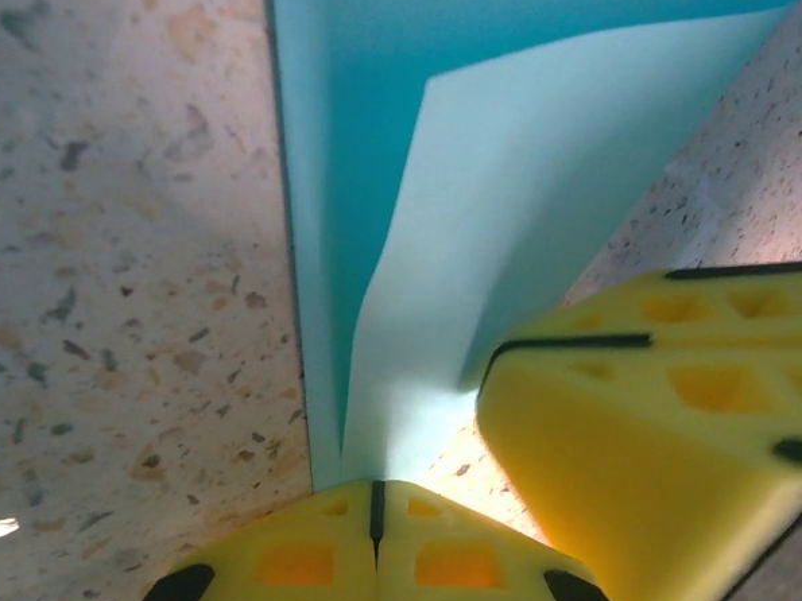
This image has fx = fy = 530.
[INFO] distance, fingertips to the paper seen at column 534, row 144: 66 millimeters
